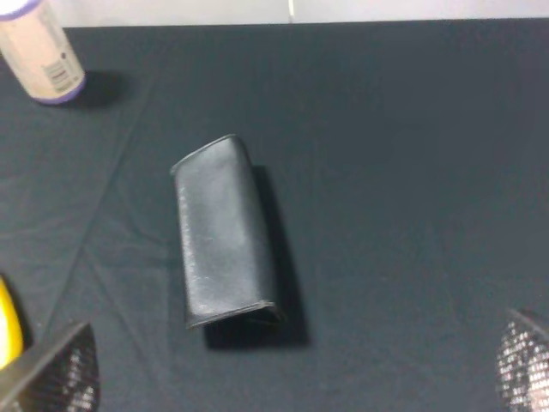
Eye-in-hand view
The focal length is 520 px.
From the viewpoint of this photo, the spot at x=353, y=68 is 57.4 centimeters away.
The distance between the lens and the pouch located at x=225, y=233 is 40.0 centimeters.
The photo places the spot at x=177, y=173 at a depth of 45.8 centimeters.
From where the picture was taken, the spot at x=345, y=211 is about 44.6 centimeters away.
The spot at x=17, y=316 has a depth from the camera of 40.7 centimeters.
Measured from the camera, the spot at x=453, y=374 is 34.9 centimeters away.
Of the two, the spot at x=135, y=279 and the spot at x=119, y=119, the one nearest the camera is the spot at x=135, y=279.
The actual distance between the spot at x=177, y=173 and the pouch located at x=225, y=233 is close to 9.0 centimeters.
